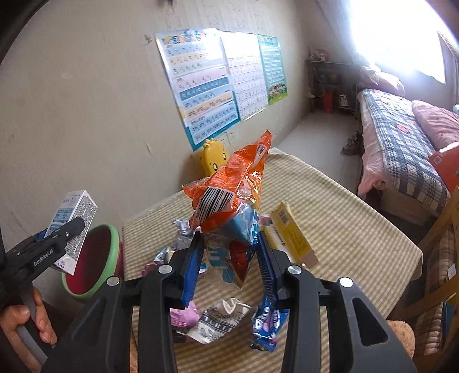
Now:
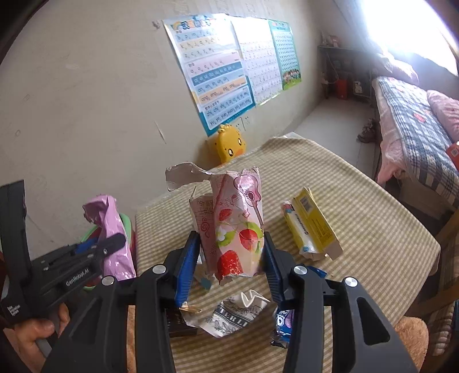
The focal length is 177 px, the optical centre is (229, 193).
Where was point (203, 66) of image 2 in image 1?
[191, 81]
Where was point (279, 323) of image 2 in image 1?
[257, 327]
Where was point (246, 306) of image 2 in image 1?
[228, 312]
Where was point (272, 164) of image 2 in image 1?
hidden
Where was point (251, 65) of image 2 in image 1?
[237, 80]
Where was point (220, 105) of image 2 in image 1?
[206, 120]
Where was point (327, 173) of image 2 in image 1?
[307, 187]
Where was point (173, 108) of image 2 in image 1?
[160, 123]
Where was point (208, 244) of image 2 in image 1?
moved
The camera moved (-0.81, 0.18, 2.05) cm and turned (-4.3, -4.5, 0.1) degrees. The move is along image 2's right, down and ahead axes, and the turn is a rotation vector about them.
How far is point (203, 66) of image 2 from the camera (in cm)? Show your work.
Match in image 1: (191, 81)
Lens distortion: too large to triangulate
Estimated depth ≈ 61.8 cm
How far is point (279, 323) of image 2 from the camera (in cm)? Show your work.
Match in image 1: (257, 327)
Lens distortion: too large to triangulate
Estimated depth ≈ 15.7 cm
